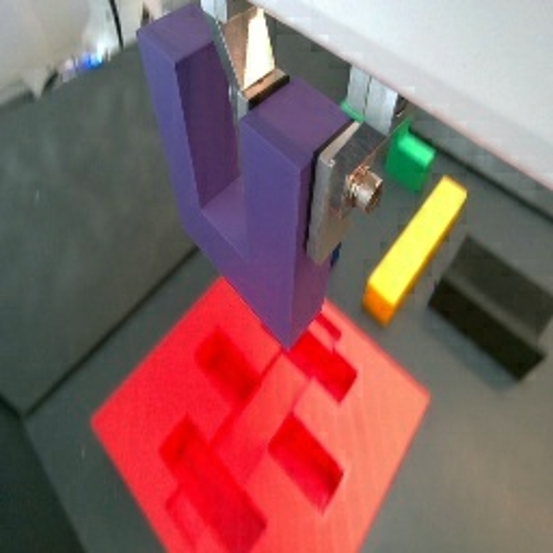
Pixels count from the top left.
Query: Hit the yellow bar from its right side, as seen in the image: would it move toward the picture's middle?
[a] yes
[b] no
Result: a
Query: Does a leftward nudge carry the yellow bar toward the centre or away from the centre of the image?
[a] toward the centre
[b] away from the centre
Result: a
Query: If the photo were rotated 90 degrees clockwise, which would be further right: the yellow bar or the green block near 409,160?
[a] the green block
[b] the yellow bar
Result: a
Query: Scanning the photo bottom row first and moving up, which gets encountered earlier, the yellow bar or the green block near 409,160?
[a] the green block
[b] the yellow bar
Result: b
